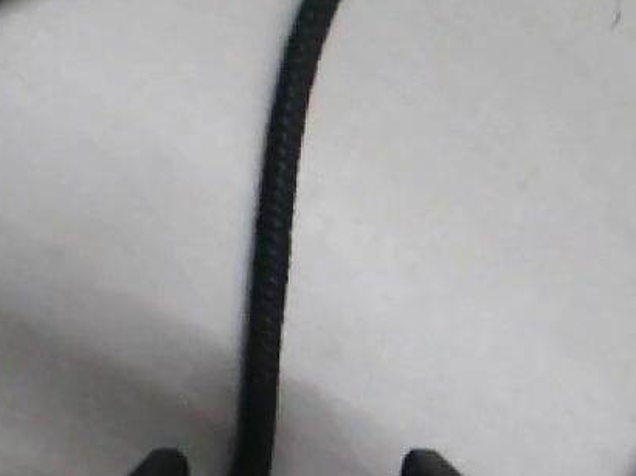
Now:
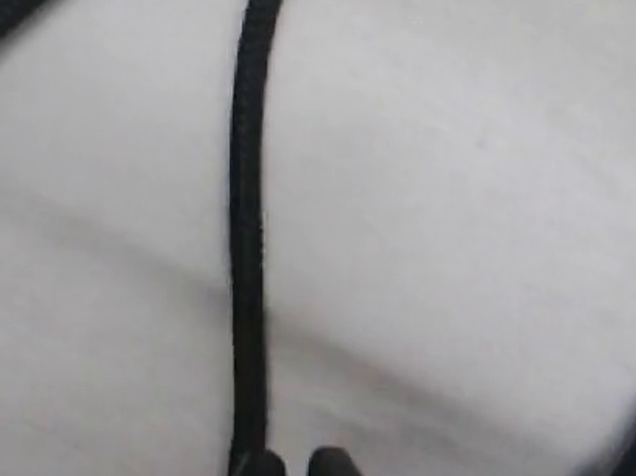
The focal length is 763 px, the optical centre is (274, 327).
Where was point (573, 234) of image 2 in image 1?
[598, 283]
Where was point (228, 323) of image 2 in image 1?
[246, 364]
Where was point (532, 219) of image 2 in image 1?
[563, 265]
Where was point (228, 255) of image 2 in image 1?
[253, 285]
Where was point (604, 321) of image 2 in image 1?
[621, 372]
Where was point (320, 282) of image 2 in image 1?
[351, 321]
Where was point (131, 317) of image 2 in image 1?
[131, 353]
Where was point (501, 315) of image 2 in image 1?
[529, 363]
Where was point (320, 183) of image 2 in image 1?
[359, 212]
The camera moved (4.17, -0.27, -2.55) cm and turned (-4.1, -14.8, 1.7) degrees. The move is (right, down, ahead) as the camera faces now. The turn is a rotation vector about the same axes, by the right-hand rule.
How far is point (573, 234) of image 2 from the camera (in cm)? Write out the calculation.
Match in image 1: (598, 283)
Lens distortion: small
Corrected for the turn = (598, 283) rotated by (4.1, 14.8, -1.7) degrees = (867, 201)
Disparity in x = 867 - 573 = 294 px
Pixels from centre = 867 - 274 = 593 px
Depth = (focal length × move right - pixels from centre × move ahead) / disparity = (763 × 4.17 - 593 × (-2.55)) / 294 = (3181.71 - (-1512.15)) / 294 = 4693.86 / 294 = 16.0 cm
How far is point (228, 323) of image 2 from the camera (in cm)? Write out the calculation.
Match in image 1: (246, 364)
Lens distortion: small
Corrected for the turn = (246, 364) rotated by (4.1, 14.8, -1.7) degrees = (446, 307)
Disparity in x = 446 - 228 = 218 px
Pixels from centre = 446 - 274 = 172 px
Depth = (focal length × move right - pixels from centre × move ahead) / disparity = (763 × 4.17 - 172 × (-2.55)) / 218 = (3181.71 - (-438.6)) / 218 = 3620.31 / 218 = 16.6 cm
